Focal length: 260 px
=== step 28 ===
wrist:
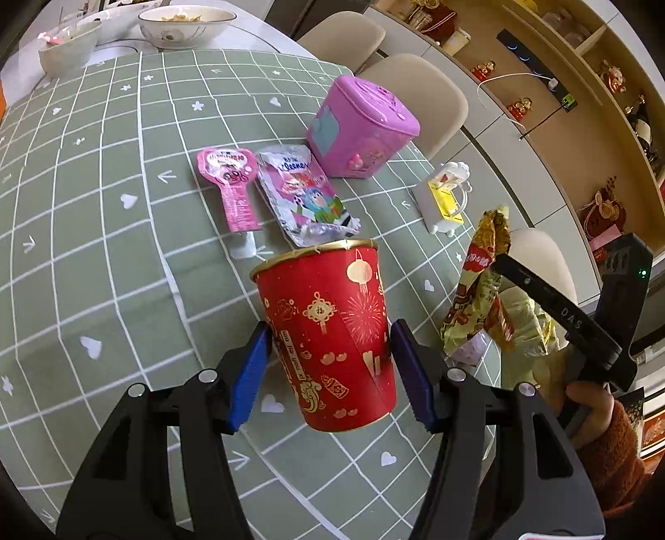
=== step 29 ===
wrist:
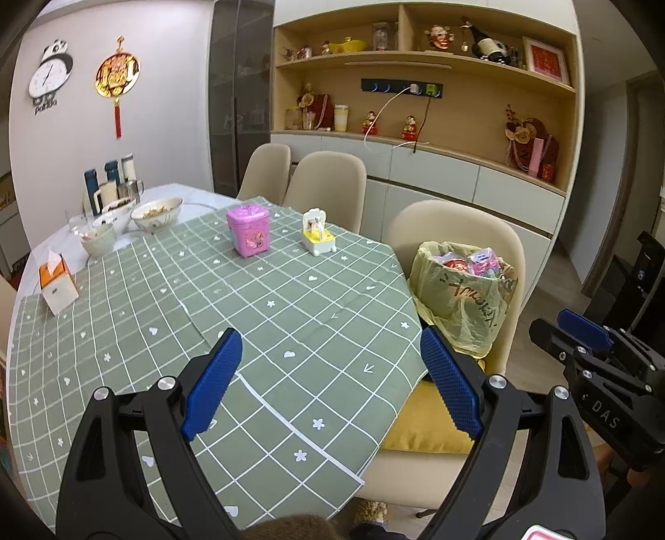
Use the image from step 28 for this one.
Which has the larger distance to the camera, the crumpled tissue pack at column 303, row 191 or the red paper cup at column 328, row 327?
crumpled tissue pack
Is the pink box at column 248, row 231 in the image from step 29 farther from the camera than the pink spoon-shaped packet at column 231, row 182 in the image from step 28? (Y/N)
Y.
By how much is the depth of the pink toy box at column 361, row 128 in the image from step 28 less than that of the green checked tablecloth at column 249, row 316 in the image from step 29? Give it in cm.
19.0
